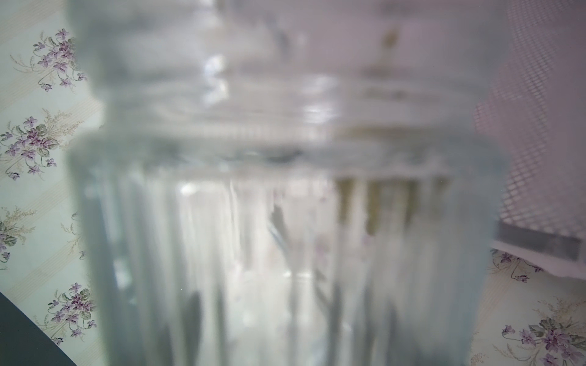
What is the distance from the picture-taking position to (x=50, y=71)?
49.2 cm

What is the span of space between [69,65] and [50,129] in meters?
0.154

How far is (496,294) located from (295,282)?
511 mm

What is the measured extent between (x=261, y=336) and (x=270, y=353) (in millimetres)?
187

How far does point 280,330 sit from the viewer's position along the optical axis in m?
0.068

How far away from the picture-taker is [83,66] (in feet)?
1.098

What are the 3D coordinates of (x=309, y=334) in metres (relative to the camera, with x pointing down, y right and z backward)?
(0.046, 0.006, -0.066)

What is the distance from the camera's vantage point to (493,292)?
45.2 cm

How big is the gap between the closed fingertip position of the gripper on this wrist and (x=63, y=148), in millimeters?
697

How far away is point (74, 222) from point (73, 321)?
0.234 metres

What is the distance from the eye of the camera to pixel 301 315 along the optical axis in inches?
2.91

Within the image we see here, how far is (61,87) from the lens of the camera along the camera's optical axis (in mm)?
497

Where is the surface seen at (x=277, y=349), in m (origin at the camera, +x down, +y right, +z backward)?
(0.047, -0.003, -0.061)

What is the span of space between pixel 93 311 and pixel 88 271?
9.7 cm

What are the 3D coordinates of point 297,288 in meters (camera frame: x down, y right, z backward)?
(0.113, 0.009, -0.229)

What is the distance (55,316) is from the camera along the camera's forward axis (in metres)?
0.504

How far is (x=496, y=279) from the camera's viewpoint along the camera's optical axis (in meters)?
0.466

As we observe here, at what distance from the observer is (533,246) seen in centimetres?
9.0

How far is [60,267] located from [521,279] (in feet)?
3.487
